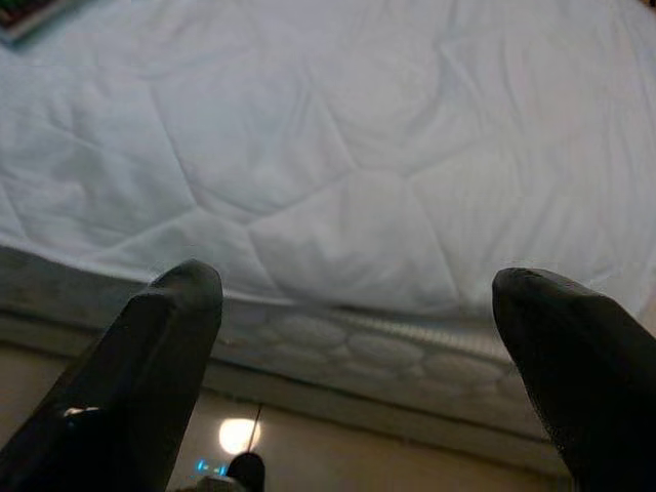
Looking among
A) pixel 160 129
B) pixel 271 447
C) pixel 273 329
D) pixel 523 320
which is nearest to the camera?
pixel 523 320

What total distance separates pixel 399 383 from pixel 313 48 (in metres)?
0.31

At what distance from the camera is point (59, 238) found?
0.913 feet

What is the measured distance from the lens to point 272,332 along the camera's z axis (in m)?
0.35

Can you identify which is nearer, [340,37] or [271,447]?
[340,37]

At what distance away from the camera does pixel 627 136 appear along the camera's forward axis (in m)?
0.30

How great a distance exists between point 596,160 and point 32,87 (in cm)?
38.4

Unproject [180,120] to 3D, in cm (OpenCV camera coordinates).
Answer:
(-9.7, -8.1, 27.4)

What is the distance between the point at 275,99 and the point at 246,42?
5.6cm

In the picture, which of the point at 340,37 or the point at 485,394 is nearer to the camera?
the point at 340,37

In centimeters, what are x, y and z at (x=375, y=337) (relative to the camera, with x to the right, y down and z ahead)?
(3.7, 7.4, 32.8)

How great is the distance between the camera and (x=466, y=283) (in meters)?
0.27

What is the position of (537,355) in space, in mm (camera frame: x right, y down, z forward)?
(42, 22, 83)

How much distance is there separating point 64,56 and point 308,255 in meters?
0.21

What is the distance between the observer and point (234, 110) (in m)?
0.28

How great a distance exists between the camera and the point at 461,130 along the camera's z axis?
11.35 inches

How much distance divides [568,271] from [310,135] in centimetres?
19.4

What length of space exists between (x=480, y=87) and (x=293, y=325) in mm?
230

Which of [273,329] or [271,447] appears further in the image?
[271,447]

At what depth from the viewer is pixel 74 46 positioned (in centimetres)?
28.2

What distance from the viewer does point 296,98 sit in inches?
11.30

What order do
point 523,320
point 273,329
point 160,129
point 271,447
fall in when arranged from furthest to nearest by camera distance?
point 271,447, point 273,329, point 160,129, point 523,320

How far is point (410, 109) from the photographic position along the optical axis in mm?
292
